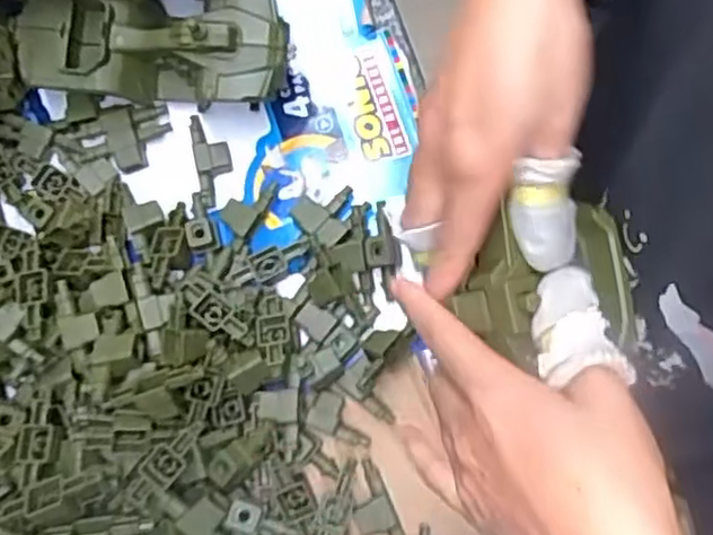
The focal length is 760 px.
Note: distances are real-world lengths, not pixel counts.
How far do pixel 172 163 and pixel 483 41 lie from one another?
348mm

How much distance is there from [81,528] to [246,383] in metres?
0.13

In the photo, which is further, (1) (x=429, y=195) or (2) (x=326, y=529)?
(2) (x=326, y=529)

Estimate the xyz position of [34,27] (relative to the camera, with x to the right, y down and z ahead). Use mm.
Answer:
(-211, -159, 518)

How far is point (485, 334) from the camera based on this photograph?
0.984 ft

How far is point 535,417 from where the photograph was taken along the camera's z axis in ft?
0.82

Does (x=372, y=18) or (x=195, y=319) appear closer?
(x=195, y=319)

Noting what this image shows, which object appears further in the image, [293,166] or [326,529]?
[293,166]

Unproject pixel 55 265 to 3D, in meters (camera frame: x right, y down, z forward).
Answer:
(-0.202, -0.001, 0.532)

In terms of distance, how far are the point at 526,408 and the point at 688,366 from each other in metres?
0.07

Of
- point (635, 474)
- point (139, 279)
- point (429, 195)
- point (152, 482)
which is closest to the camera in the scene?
point (635, 474)

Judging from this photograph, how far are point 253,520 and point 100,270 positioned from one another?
0.19 meters

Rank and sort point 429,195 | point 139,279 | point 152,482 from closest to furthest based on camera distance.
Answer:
point 429,195
point 152,482
point 139,279

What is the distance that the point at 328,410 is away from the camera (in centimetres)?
50.2

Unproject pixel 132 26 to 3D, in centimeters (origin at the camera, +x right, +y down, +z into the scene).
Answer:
(-14.9, -16.3, 52.2)

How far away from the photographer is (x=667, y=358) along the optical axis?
0.28 metres

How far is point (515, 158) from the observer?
0.28m

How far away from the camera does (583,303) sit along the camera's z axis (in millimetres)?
278

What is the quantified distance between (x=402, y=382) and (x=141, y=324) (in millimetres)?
176

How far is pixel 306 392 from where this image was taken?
501 mm

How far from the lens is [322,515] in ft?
1.60

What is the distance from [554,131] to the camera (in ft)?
0.89

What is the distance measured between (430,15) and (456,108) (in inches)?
43.85
